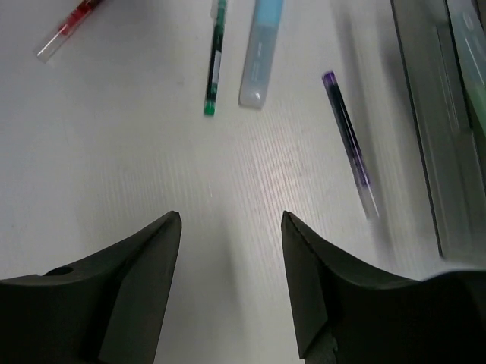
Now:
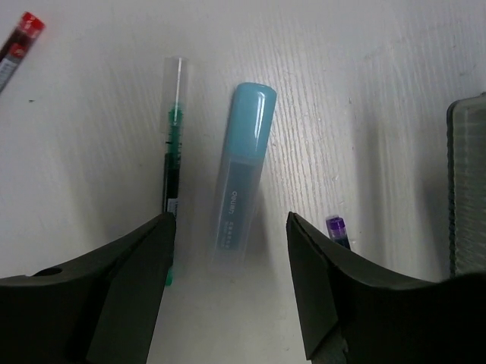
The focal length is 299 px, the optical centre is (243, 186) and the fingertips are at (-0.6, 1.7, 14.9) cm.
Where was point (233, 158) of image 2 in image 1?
[260, 22]
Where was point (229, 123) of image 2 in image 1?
[257, 0]
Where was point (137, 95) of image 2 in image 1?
out of view
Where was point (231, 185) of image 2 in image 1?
[258, 39]
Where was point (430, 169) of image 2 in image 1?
[389, 46]
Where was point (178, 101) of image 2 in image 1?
out of view
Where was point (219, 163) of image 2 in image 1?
[251, 24]
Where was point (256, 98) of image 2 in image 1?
out of view
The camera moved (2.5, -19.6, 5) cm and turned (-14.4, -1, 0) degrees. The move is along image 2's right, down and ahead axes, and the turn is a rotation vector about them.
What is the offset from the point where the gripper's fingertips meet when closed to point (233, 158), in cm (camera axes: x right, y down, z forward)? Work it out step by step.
In image 1: (260, 22)
Lens distortion: small
Without the rotation = (260, 22) rotated by (14.4, 1, 0) degrees = (269, -95)
Parallax in y = -95 - 158 = -253 px
Pixels from centre = -95 - 186 = -281 px
Depth = (focal length × move down - pixels from centre × move ahead) / parallax = (299 × (-19.6) - (-281) × 5) / (-253) = (-5860.4 - (-1405)) / (-253) = -4455.4 / (-253) = 17.6 cm
Right of the camera = (x - centre x) × depth / focal length = (233 - 243) × 17.6 / 299 = -0.6 cm
Down from the camera = (y - centre y) × depth / focal length = (158 - 186) × 17.6 / 299 = -1.6 cm
Offset = (right, down, depth) - fingertips = (-0.6, -1.6, 17.6) - (-0.6, 1.7, 14.9) = (0.0, -3.3, 2.7) cm
Would closing now pinch that exact spot? no
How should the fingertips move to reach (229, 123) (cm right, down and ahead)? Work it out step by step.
In image 1: (257, 0)
Lens distortion: small
Without the rotation = (257, 0) rotated by (14.4, 1, 0) degrees = (266, -127)
Parallax in y = -127 - 123 = -250 px
Pixels from centre = -127 - 186 = -313 px
Depth = (focal length × move down - pixels from centre × move ahead) / parallax = (299 × (-19.6) - (-313) × 5) / (-250) = (-5860.4 - (-1565)) / (-250) = -4295.4 / (-250) = 17.2 cm
Right of the camera = (x - centre x) × depth / focal length = (229 - 243) × 17.2 / 299 = -0.8 cm
Down from the camera = (y - centre y) × depth / focal length = (123 - 186) × 17.2 / 299 = -3.6 cm
Offset = (right, down, depth) - fingertips = (-0.8, -3.6, 17.2) - (-0.6, 1.7, 14.9) = (-0.2, -5.3, 2.3) cm
Would closing now pinch that exact spot? no
